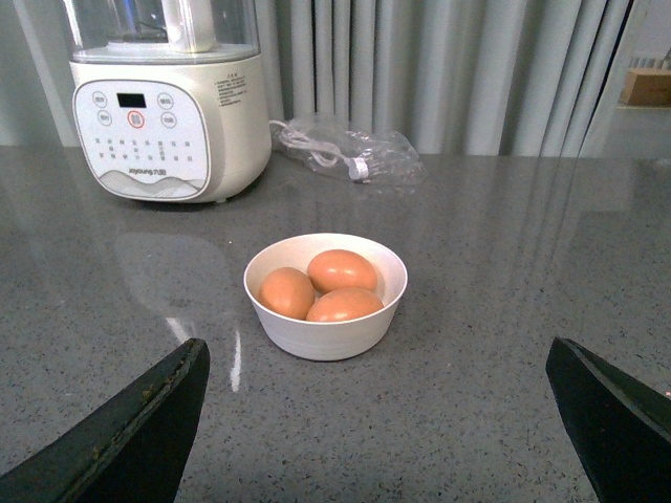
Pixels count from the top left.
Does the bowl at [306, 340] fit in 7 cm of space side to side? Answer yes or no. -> No
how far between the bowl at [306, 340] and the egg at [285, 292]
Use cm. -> About 4.1 cm
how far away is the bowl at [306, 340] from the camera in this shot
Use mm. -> About 276 mm
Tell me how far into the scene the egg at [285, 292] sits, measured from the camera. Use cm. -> About 30.0 cm
